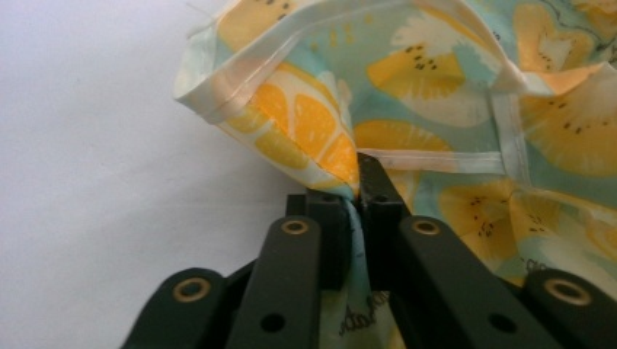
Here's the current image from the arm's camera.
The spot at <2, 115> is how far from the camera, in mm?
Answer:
About 111 mm.
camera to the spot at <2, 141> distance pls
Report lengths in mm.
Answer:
About 108 mm.
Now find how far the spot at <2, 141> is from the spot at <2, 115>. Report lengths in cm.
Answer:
About 1.0 cm.
